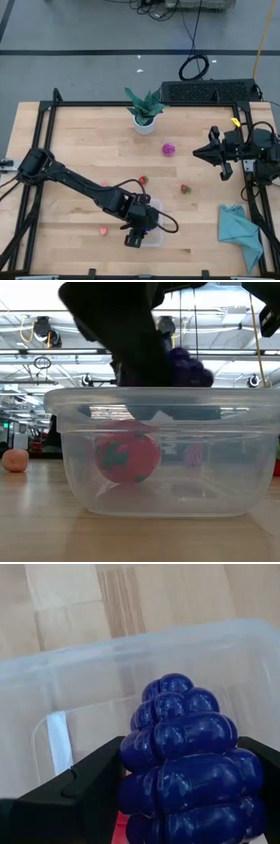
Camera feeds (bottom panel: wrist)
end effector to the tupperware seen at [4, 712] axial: 5.1 cm
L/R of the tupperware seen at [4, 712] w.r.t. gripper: left
